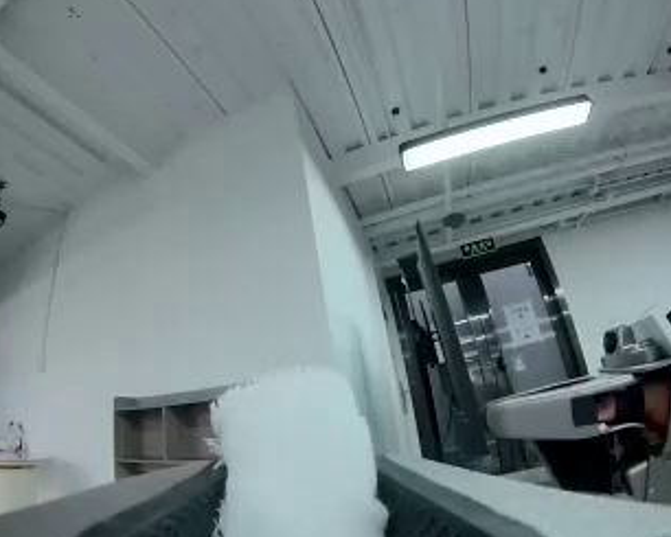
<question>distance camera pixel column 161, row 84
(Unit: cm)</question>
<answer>Pixel column 161, row 84 sits about 158.1 cm away.</answer>
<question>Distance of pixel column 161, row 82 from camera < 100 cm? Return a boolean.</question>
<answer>False</answer>
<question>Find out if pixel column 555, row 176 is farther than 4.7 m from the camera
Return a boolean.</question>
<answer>False</answer>
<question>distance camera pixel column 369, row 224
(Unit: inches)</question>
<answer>It's about 120.6 in away.</answer>
